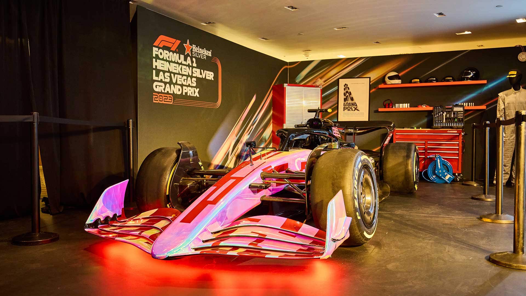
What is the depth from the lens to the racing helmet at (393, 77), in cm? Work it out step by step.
Opposite edges: (384, 78), (400, 78)
Actual size across the line of sight ~ 38.7 cm
Apparent size = 400 - 384 = 16 px
Focal length ~ 380 px
Depth = focal length * actual size / apparent size = 380 * 38.7 / 16 = 919.1 cm
